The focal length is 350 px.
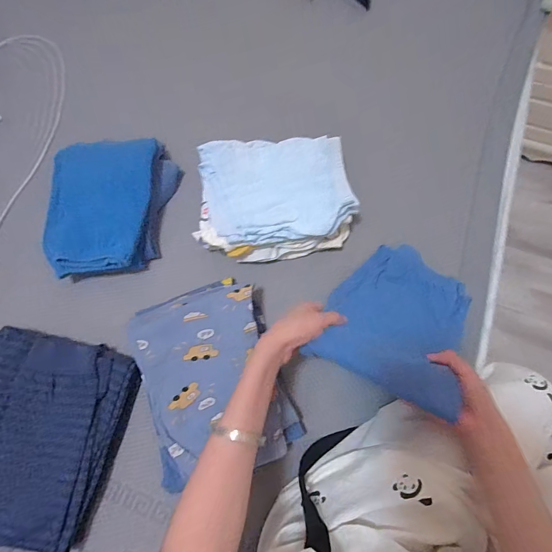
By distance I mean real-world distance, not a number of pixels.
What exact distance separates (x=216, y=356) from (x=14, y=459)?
297mm

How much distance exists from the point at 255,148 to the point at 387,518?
565mm

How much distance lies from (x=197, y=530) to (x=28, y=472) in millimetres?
325

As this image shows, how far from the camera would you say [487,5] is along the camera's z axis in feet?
2.574

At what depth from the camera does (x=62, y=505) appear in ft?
1.493

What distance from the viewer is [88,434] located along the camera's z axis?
0.485 m

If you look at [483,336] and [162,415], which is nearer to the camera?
[162,415]

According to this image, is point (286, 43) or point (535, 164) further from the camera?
point (535, 164)

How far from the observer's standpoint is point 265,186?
595mm

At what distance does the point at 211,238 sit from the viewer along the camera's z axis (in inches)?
21.88

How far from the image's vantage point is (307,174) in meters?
0.594

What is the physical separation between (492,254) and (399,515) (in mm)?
438

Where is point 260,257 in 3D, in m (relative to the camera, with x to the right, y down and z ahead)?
(-0.026, -0.030, 0.585)

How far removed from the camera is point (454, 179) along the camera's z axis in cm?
68.4

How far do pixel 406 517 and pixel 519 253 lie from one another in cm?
95.0

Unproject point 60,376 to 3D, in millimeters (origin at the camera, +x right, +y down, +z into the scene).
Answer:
(-310, 145, 507)

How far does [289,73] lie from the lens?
0.822 metres

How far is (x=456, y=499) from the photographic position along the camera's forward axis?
39.8 cm

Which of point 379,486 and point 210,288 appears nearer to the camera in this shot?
point 379,486

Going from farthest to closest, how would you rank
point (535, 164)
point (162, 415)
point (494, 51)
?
point (535, 164) → point (494, 51) → point (162, 415)

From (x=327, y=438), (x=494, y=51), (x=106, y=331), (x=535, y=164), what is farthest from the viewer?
(x=535, y=164)

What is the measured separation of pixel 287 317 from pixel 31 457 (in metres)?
0.396

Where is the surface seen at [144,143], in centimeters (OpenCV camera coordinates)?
(-22.5, -22.7, 60.5)
